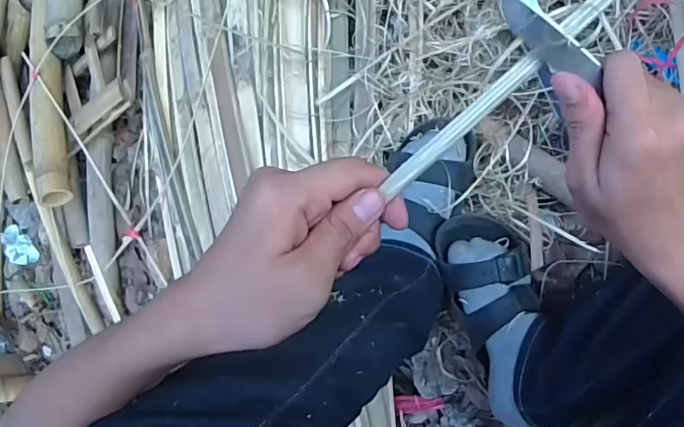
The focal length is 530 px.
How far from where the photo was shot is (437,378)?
0.65m

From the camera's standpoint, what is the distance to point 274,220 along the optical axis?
236mm

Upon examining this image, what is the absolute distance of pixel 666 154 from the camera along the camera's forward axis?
0.721 feet

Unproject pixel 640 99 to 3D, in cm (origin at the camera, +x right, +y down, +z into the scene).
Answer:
(14.2, -5.2, 22.0)

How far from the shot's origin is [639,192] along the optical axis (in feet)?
0.76

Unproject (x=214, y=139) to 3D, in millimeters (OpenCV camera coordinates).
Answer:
(-181, -96, 725)

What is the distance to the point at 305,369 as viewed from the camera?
1.230 ft

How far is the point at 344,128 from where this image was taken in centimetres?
67.5

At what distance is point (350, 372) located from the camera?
0.41 m

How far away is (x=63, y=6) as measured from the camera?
0.81 meters

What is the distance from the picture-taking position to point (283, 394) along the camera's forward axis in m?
0.34
